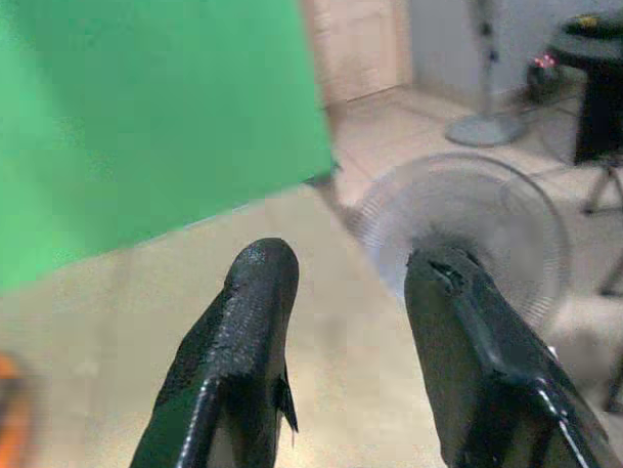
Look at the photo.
In this image, the depth of the surface at (95,152) is roughly 16.3 inches.
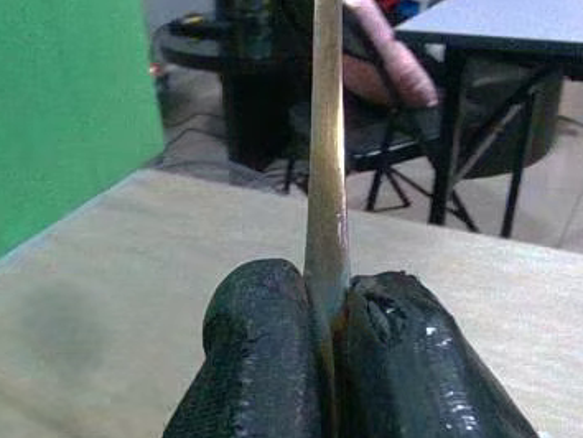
In this image, the depth of the surface at (35,234) is roughly 16.6 inches.
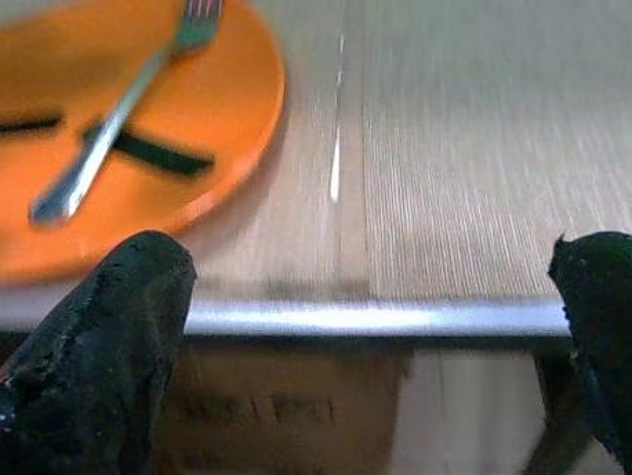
In this image, the depth of the surface at (429,461) is roughly 32.9 inches.
